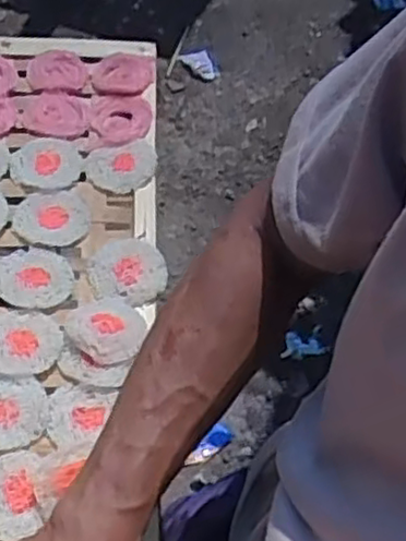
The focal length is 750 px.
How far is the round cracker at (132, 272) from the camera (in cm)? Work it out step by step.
Edge pixels: (86, 272), (168, 272)
Actual span ≈ 7.4 cm
Span in pixels = 168 - 86 = 82 px
Distance = focal length * actual span / span in pixels = 750 * 7.4 / 82 = 67.7 cm
